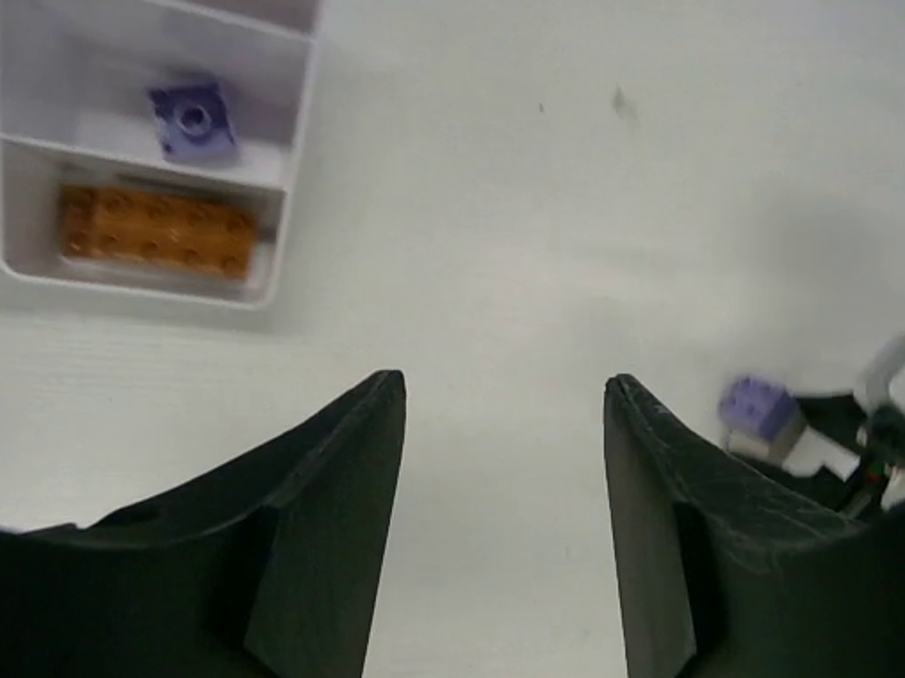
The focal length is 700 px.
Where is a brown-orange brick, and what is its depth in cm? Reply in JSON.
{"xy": [155, 230], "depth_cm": 29.7}
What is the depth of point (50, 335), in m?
0.31
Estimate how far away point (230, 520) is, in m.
0.07
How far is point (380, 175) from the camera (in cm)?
35.6
